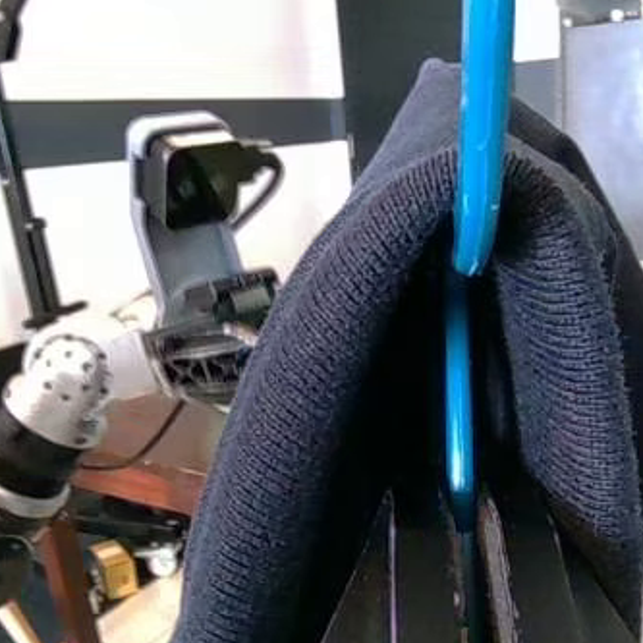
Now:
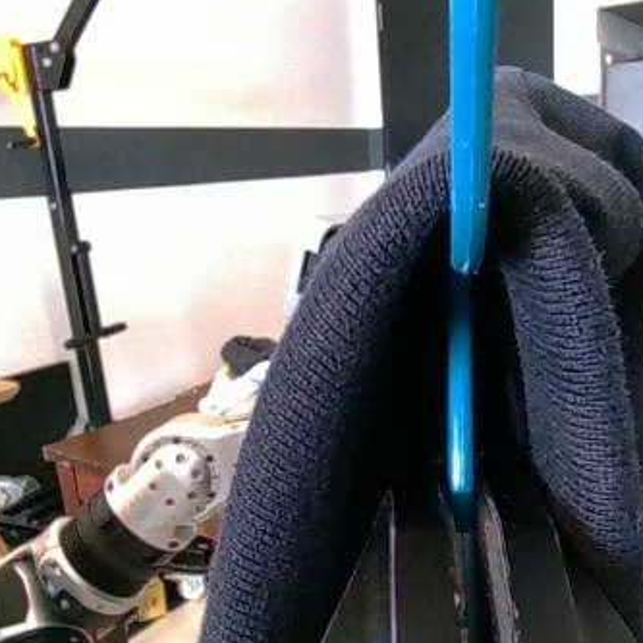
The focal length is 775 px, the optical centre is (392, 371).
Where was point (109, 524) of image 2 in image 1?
moved
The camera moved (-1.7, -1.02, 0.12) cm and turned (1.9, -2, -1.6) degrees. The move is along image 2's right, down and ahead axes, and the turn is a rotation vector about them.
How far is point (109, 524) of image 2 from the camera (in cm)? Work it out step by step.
In image 1: it moved, so can't triangulate
Depth by eye ≈ 39.3 cm
